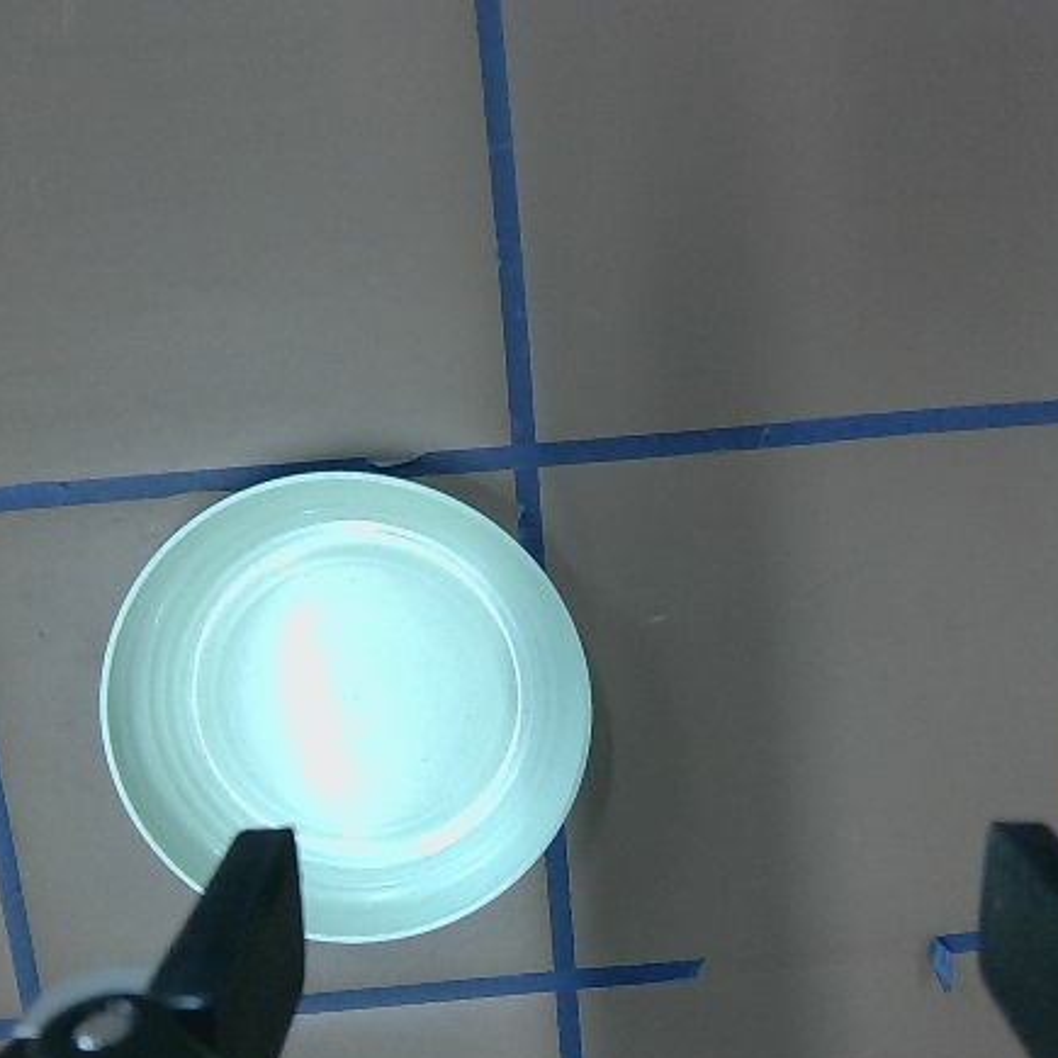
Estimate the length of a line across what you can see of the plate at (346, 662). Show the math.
Real size ≈ 19.8 cm
Opposite edges: (123, 609), (572, 796)
Apparent size = √((572 - 123)² + (796 - 609)²) = 486 px
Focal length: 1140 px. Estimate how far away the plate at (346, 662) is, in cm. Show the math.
Depth = focal length · real size / apparent size = 1140 · 19.8 / 486 = 46.4 cm
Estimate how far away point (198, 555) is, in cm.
45.7
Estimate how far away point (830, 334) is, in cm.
46.4
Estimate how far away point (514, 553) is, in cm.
45.6
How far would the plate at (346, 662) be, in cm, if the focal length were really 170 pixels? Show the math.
Depth = focal length · real size / apparent size = 170 · 19.8 / 486 = 6.9 cm
